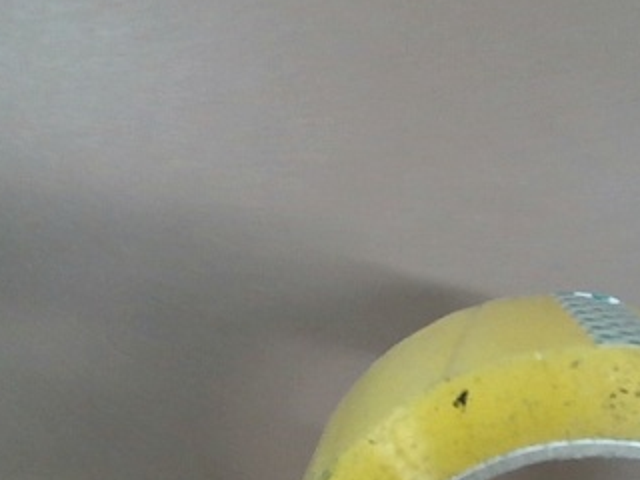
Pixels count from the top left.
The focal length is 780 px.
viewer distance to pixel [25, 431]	27.7 cm
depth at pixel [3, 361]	27.9 cm
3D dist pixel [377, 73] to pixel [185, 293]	9.6 cm
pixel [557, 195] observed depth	23.9 cm
